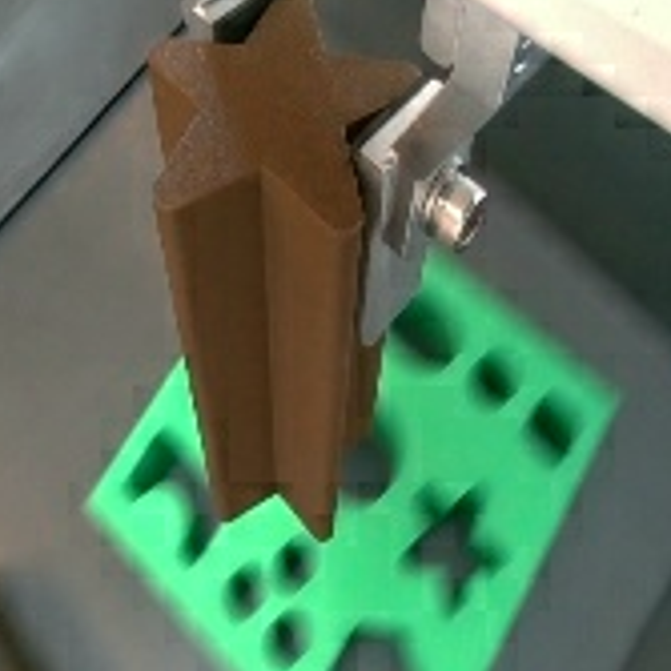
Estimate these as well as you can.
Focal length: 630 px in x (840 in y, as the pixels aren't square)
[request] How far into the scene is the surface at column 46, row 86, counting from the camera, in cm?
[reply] 50 centimeters
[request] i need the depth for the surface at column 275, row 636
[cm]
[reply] 36 centimeters
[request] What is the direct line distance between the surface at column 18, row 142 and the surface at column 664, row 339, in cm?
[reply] 50 centimeters
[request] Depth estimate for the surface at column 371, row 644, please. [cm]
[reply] 39 centimeters
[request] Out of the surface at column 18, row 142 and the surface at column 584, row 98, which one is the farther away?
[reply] the surface at column 18, row 142
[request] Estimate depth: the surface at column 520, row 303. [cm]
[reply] 46 centimeters
